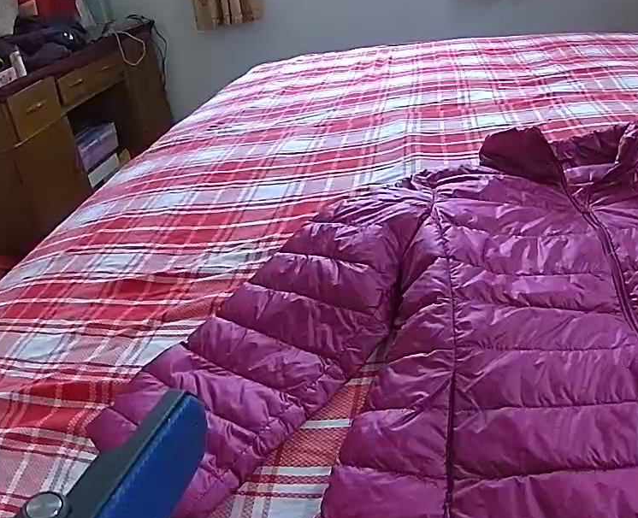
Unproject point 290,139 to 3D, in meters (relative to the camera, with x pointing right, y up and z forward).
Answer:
(-0.054, 0.210, 0.926)

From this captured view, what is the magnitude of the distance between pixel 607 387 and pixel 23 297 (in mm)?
673

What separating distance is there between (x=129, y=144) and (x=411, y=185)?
2.22m

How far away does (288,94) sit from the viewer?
1233mm

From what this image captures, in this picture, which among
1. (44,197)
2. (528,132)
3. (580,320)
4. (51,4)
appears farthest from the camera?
(51,4)

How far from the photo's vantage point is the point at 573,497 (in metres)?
0.26

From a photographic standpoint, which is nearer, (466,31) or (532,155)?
(532,155)

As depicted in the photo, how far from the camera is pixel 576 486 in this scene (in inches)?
10.44

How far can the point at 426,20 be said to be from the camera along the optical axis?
2237 millimetres

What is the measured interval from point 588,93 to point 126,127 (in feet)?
7.20

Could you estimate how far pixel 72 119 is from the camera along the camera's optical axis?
2.18 meters

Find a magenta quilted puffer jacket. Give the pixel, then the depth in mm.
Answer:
(571, 364), 334 mm

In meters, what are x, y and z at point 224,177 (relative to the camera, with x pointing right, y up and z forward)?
(-0.153, 0.127, 0.827)

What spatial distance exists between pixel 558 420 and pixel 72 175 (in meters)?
2.10

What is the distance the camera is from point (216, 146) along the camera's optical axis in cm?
96.9

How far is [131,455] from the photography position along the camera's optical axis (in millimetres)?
93

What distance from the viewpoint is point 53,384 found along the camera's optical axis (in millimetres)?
449

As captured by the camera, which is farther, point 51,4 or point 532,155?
point 51,4

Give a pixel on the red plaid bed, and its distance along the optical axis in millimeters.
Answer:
[383,116], 943 millimeters

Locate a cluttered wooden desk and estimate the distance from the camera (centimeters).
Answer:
[32,133], 176.3 centimeters
